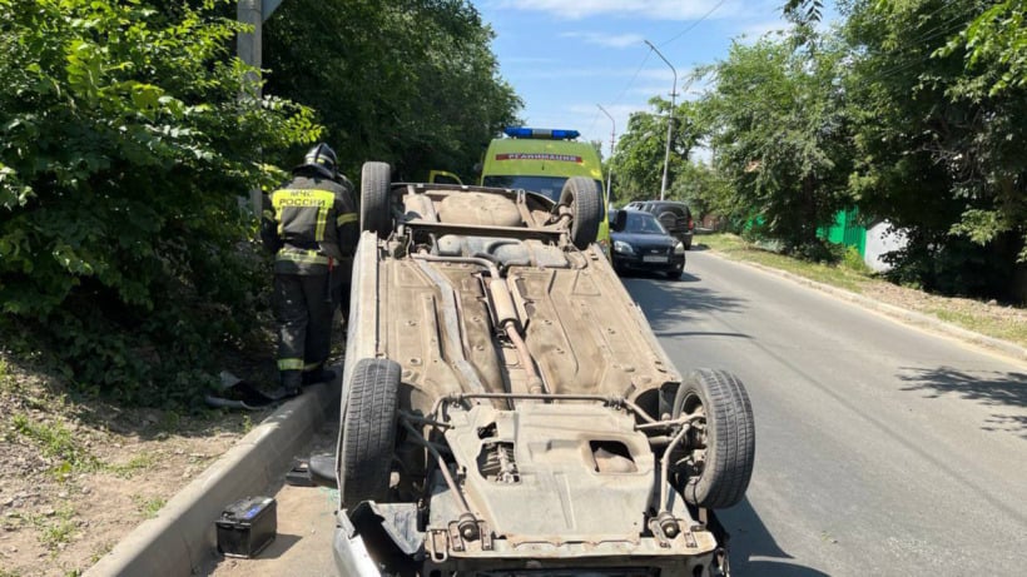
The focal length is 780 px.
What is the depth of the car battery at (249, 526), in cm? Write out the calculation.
Endpoints: (215, 526), (277, 526)
True size ≈ 30.0 cm
Apparent size = 277 - 215 = 62 px
Distance from the camera = focal length · true size / apparent size = 780 · 30.0 / 62 = 377.4 cm
